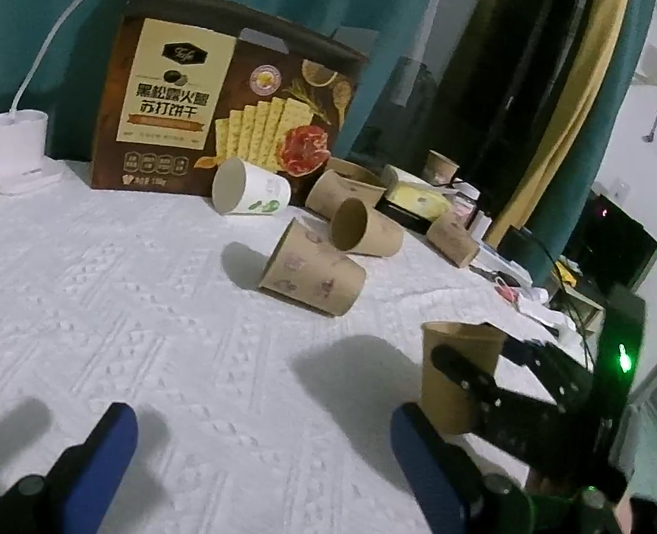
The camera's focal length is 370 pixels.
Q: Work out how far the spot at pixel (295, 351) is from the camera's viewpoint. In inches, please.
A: 11.7
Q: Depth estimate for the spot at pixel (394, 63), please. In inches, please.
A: 23.1
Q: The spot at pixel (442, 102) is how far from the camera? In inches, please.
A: 51.3
